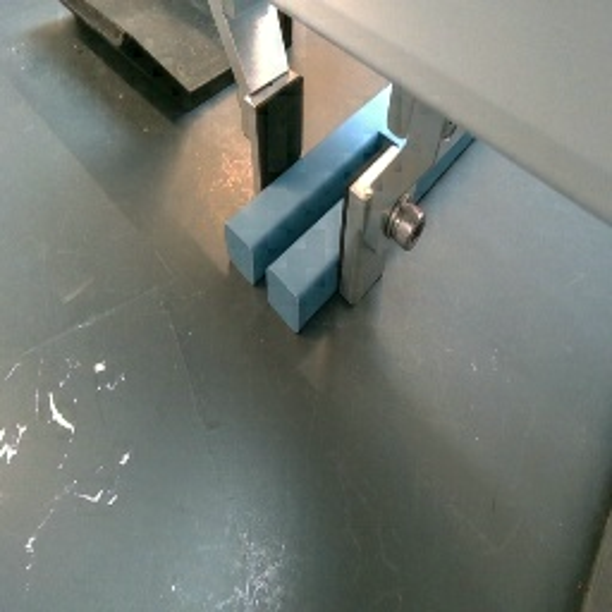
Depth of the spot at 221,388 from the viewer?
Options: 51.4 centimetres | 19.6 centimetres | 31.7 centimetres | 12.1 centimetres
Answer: 12.1 centimetres
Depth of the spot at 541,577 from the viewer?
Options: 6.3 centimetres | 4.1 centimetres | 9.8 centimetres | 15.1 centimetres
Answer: 9.8 centimetres
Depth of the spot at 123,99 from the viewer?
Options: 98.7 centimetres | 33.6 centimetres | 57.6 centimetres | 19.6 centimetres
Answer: 19.6 centimetres
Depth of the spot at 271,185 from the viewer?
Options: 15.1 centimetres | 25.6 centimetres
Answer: 15.1 centimetres
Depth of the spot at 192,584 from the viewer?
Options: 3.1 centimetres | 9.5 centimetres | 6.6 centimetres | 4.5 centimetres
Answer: 9.5 centimetres
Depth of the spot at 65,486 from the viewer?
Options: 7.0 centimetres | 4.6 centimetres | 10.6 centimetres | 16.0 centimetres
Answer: 10.6 centimetres
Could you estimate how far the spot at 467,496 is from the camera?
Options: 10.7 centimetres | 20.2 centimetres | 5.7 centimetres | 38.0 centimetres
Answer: 10.7 centimetres
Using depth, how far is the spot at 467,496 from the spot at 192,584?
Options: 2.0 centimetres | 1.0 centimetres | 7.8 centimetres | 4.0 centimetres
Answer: 7.8 centimetres
